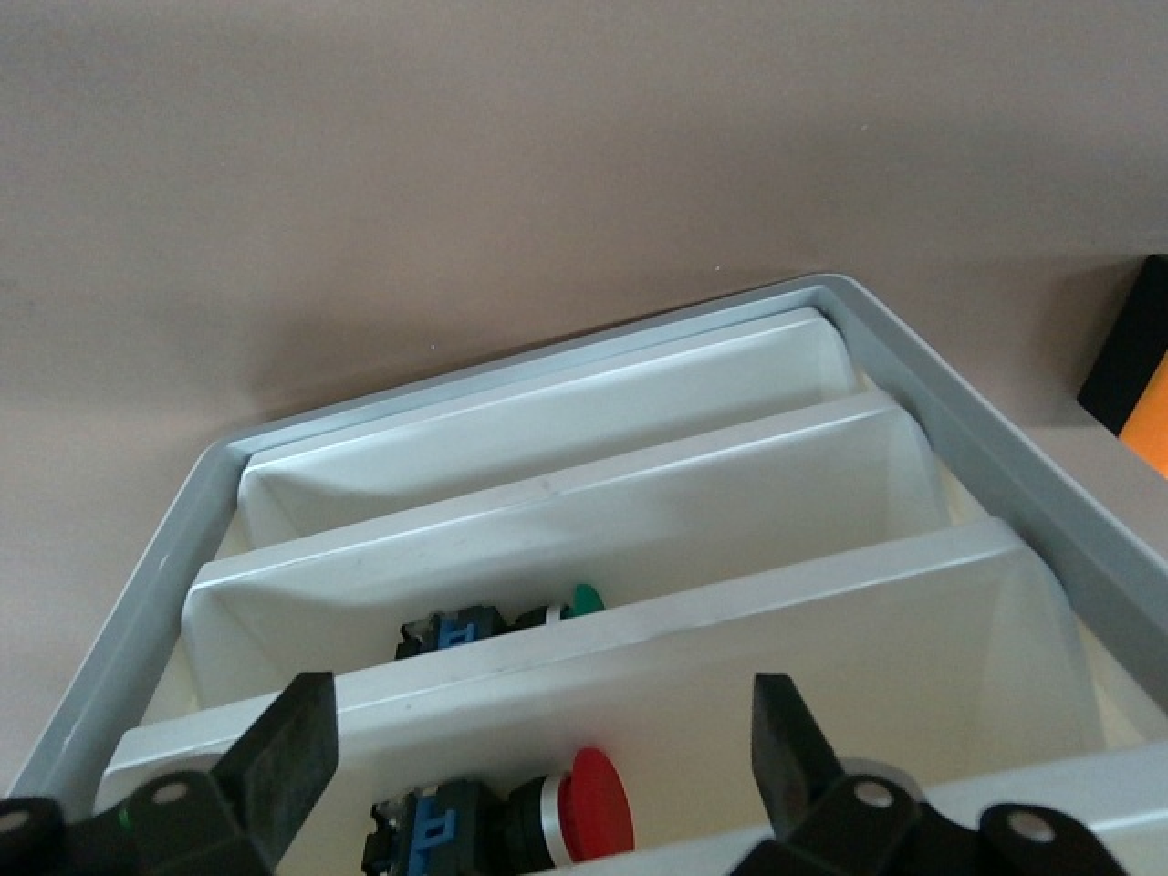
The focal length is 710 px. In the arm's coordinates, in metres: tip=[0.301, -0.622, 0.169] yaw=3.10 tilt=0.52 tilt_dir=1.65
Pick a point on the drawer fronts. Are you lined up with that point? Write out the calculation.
Drawer fronts: pixel (603, 659)
Going straight down, the gripper lands at: (538, 489)
Offset right in the image ≈ 0.015 m
Offset up in the image ≈ -0.007 m
Image right, in the arm's axes = (cos(yaw), sin(yaw)) = (cos(3.10), sin(3.10)) = (-0.999, 0.042)
Image up, in the arm's axes = (-sin(yaw), cos(yaw)) = (-0.042, -0.999)
Move = offset right · image right + offset up · image up = 0.015 · (-0.999, 0.042) + (-0.007) · (-0.042, -0.999) = (-0.015, 0.008) m
New position = tip + move = (0.301, -0.622) + (-0.015, 0.008) = (0.286, -0.614) m
Distance to move = √((-0.015)² + 0.008²) = 0.017 m
Lined up (within 0.02 m)? 0.017 < 0.02, so yes
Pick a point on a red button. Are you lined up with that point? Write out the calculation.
Red button: pixel (584, 831)
Going straight down, the gripper lands at: (538, 489)
Offset right in the image ≈ 0.008 m
Offset up in the image ≈ -0.057 m
Image right, in the arm's axes = (cos(yaw), sin(yaw)) = (cos(3.10), sin(3.10)) = (-0.999, 0.042)
Image up, in the arm's axes = (-sin(yaw), cos(yaw)) = (-0.042, -0.999)
Move = offset right · image right + offset up · image up = 0.008 · (-0.999, 0.042) + (-0.057) · (-0.042, -0.999) = (-0.006, 0.057) m
New position = tip + move = (0.301, -0.622) + (-0.006, 0.057) = (0.295, -0.565) m
Distance to move = √((-0.006)² + 0.057²) = 0.057 m
Lined up (within 0.02 m)? 0.057 ≥ 0.02, so no
